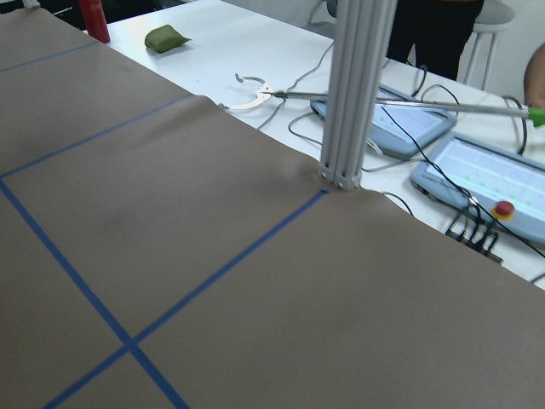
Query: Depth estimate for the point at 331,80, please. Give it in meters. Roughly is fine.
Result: 0.54 m
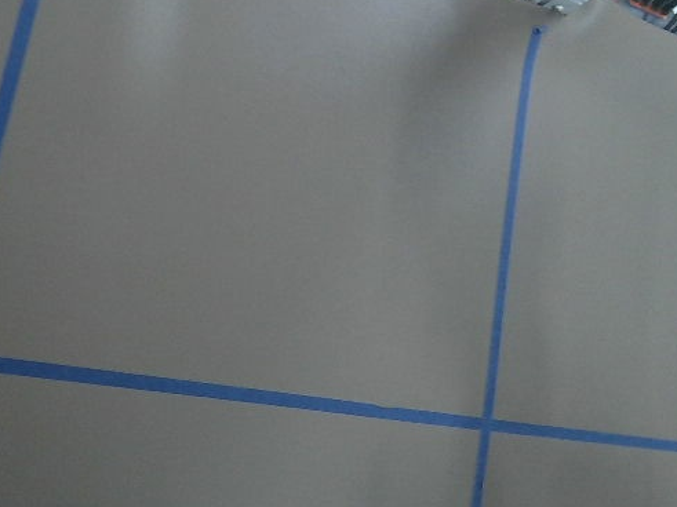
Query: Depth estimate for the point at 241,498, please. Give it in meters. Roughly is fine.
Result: 0.45 m
